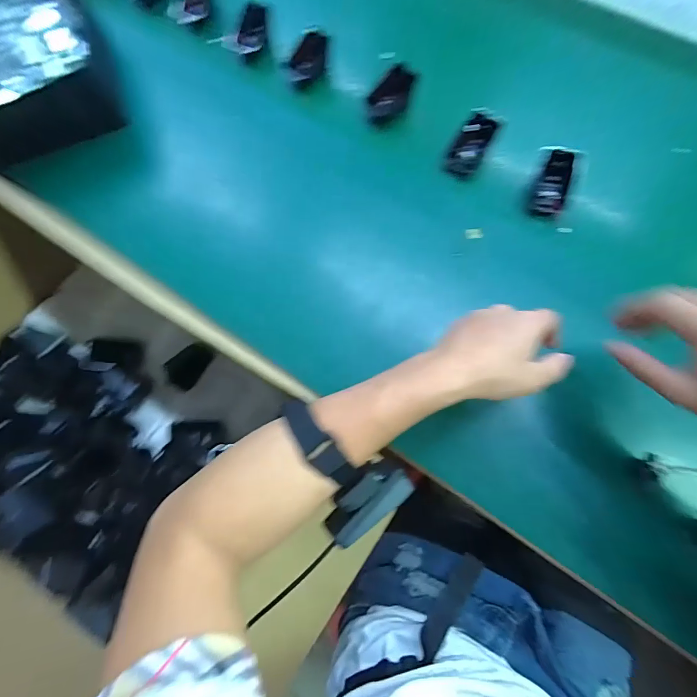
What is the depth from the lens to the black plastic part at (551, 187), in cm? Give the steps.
Edges: (562, 148), (541, 217)
Real span parallel to the image plane ≈ 8.6 cm
Apparent span = √((562 - 541)² + (217 - 148)²) = 72 px
Focal length ≈ 380 px
Depth = focal length × real span / apparent span = 380 × 8.6 / 72 = 45.4 cm
